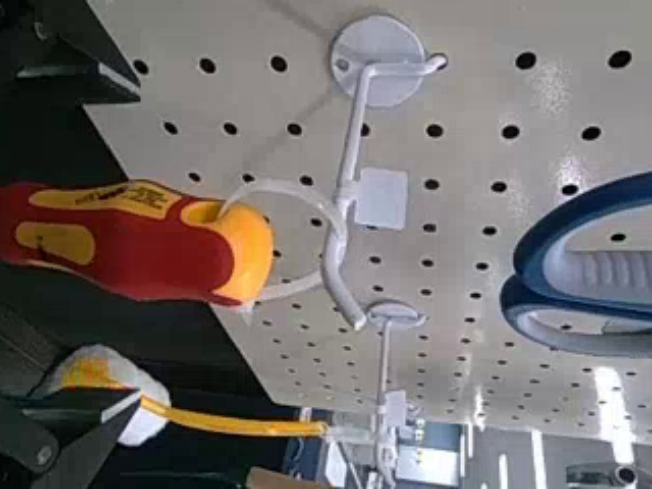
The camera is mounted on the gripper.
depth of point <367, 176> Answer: 120 mm
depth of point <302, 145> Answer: 193 mm
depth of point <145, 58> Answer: 174 mm
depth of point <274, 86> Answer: 173 mm
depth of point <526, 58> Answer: 147 mm
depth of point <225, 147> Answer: 203 mm
